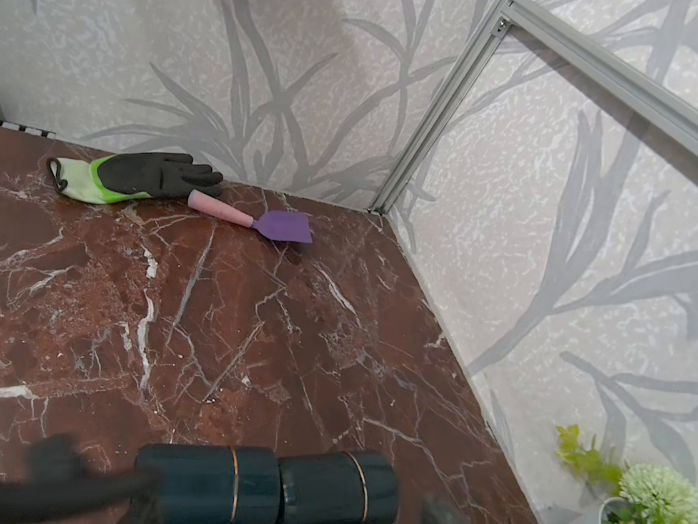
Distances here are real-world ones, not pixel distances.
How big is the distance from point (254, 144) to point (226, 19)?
20.4 centimetres

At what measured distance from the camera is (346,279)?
68.9 cm

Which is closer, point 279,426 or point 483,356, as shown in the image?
point 279,426

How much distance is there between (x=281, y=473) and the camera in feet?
1.20

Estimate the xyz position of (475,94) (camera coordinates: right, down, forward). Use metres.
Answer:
(0.214, -0.273, 0.789)

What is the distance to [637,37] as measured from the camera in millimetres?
588

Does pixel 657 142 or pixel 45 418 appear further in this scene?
pixel 657 142

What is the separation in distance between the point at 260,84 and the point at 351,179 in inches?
10.67

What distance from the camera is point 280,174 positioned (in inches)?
33.01

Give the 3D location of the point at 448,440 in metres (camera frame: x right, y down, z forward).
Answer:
(0.126, 0.218, 0.570)

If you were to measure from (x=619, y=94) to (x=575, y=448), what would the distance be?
1.278 ft

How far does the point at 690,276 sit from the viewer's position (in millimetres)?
508

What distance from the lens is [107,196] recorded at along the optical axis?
53.5cm

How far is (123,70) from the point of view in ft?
2.05

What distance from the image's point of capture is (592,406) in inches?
22.11

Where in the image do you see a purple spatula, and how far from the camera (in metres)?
(265, 222), 0.664 metres

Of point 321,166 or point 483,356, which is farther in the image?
point 321,166

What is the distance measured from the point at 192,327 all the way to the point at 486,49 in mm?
650
